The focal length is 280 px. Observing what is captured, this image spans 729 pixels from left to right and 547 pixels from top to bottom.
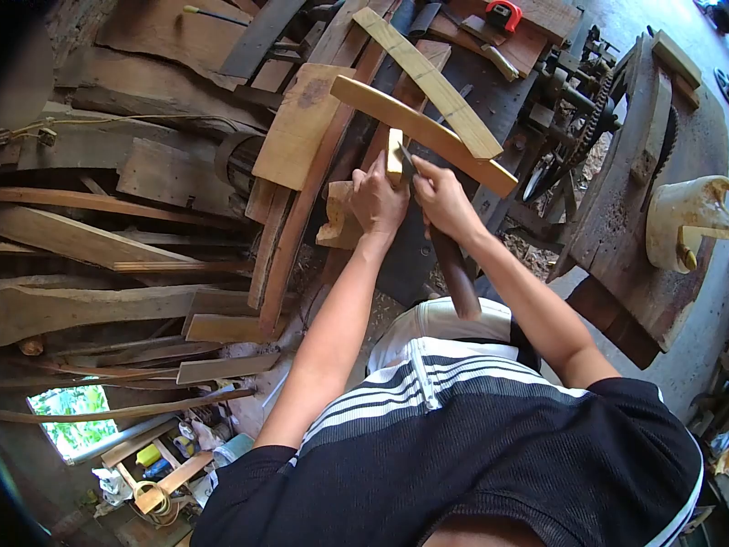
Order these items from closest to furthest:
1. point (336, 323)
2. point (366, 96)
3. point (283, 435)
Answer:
point (283, 435) → point (336, 323) → point (366, 96)

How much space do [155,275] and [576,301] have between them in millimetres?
1413

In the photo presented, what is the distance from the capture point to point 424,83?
39.3cm

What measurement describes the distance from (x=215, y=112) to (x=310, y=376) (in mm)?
1382

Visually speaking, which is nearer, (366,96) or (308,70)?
(366,96)

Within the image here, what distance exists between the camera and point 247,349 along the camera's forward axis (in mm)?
1687

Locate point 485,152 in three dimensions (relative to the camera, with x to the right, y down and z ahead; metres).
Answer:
(0.179, -0.184, 0.366)

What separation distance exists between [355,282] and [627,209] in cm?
46.8

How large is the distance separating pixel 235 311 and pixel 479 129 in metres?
1.21

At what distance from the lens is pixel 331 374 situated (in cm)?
31.5

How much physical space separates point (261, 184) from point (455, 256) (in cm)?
43.9

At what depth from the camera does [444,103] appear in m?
0.38

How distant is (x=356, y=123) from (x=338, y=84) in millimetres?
88

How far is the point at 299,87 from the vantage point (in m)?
0.49

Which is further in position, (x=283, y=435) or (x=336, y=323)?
(x=336, y=323)

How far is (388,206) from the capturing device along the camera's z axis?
0.39m

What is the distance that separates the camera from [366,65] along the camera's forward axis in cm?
45.7

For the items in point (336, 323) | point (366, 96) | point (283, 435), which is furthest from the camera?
point (366, 96)

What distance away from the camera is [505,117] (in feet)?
1.33

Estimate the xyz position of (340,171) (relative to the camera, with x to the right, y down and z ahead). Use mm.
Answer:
(-47, -189, 494)

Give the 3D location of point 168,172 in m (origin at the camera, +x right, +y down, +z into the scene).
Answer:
(-0.847, -0.427, 0.927)

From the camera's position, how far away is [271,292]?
0.59 metres
